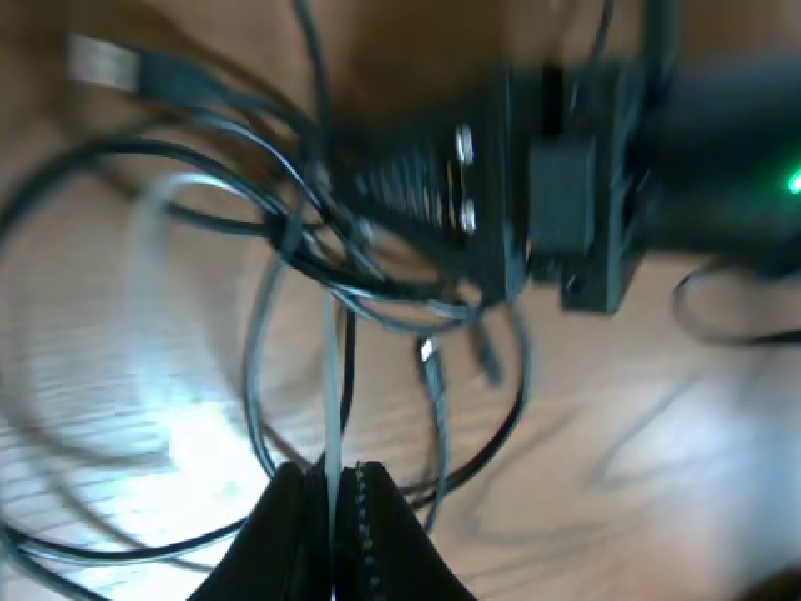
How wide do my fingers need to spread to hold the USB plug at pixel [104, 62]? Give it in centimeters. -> approx. 1.6 centimeters
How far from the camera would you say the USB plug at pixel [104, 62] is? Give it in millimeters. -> approx. 193 millimeters
